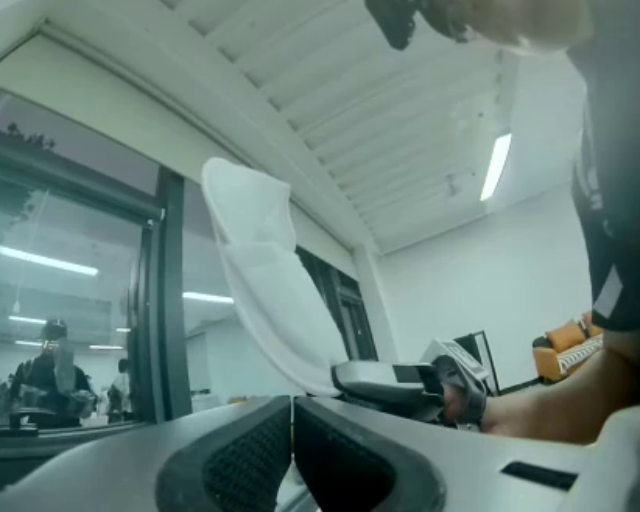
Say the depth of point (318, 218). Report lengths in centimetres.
251.8cm
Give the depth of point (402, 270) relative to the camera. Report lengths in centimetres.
379.8cm
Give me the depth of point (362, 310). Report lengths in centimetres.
299.6cm
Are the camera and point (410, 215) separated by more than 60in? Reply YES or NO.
YES
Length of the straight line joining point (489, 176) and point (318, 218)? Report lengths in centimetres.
194.7cm
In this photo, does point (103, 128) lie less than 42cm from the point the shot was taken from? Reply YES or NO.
NO
